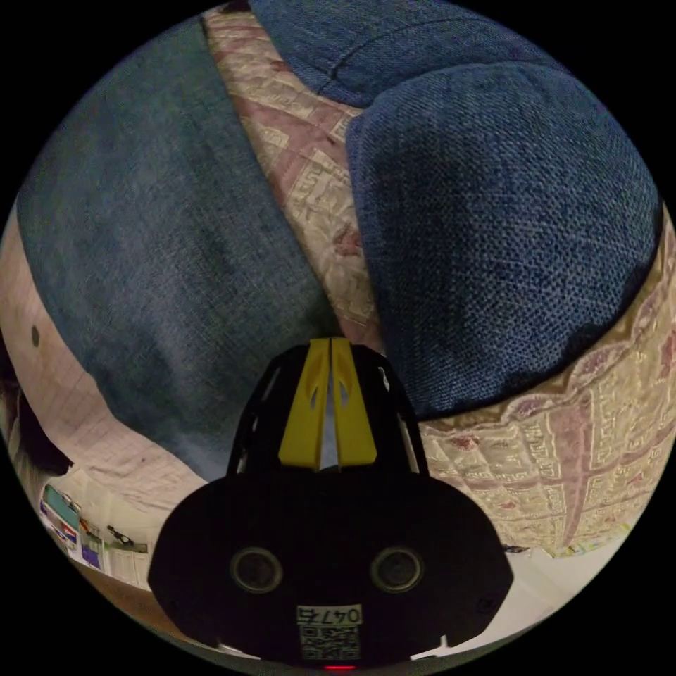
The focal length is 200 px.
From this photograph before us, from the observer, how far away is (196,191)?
0.095 metres
